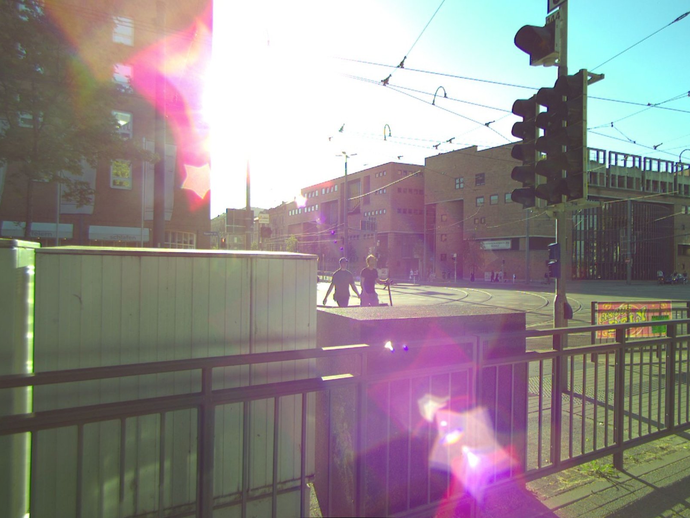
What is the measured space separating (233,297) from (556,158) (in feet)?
67.3

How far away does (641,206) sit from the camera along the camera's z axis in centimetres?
6584

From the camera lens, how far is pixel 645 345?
8.45 metres

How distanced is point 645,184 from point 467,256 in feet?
119

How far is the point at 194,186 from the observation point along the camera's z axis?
2740 cm

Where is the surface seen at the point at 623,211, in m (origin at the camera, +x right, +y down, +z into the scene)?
(43.03, -7.01, 65.09)

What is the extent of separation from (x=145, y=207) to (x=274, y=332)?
1620cm

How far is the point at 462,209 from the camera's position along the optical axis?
70.5 meters

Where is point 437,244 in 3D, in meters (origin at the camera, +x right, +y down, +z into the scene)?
(16.32, -2.37, 74.67)

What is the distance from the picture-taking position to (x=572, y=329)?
10816 mm

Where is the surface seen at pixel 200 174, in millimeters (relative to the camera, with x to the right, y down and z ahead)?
(-9308, -5257, 27586)

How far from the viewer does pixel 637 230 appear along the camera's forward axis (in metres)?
65.5

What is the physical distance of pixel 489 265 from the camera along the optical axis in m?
66.5

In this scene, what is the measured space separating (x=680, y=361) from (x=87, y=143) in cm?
1744

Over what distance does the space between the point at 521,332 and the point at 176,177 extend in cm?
2329

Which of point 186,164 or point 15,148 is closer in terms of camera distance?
point 15,148

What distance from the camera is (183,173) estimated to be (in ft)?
88.8

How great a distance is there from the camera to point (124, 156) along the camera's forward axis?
1423 cm

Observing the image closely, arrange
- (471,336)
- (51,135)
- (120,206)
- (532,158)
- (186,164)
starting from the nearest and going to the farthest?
(532,158)
(471,336)
(51,135)
(120,206)
(186,164)

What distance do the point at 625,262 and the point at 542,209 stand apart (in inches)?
2489

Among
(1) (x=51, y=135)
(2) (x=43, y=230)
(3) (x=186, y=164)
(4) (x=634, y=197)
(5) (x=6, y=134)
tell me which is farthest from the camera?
(4) (x=634, y=197)

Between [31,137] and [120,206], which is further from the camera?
[120,206]

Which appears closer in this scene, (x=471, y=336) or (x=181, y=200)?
(x=471, y=336)
